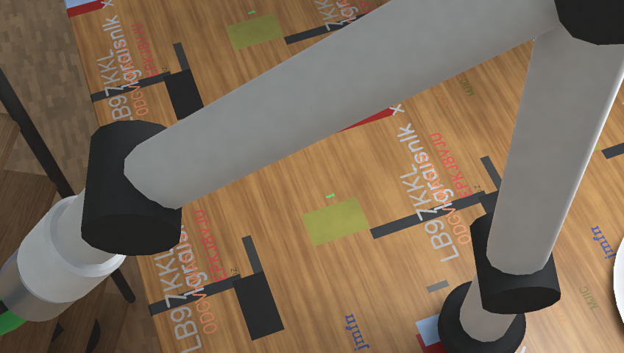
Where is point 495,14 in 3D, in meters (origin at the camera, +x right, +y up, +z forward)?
(0.075, 0.066, 0.320)

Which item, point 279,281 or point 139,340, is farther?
point 139,340

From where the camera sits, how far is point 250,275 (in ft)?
2.51

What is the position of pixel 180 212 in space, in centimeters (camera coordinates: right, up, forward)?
(-7.8, -2.2, 46.6)

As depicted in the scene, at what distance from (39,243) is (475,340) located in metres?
0.38

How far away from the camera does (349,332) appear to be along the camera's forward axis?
73.6cm

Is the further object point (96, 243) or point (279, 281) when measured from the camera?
point (279, 281)

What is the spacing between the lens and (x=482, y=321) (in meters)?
0.66

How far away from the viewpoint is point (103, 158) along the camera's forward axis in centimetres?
45.8

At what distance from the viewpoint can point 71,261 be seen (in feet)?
1.66

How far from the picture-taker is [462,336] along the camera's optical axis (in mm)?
696

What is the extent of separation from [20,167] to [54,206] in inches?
53.19

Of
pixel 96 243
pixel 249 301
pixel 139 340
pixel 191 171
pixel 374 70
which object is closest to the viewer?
pixel 374 70

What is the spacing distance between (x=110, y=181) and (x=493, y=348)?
1.300 feet

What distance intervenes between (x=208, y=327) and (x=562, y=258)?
35.0 centimetres

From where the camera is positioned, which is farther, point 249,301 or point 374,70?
point 249,301

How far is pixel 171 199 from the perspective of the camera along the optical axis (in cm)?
44.3

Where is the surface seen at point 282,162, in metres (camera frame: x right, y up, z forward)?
(-0.031, 0.014, 0.828)

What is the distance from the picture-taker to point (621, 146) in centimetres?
83.1

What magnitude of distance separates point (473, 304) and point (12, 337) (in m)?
0.84

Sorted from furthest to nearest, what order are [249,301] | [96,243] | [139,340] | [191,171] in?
[139,340]
[249,301]
[96,243]
[191,171]

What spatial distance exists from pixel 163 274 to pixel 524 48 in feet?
1.56

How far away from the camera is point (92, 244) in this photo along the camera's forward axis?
468 mm
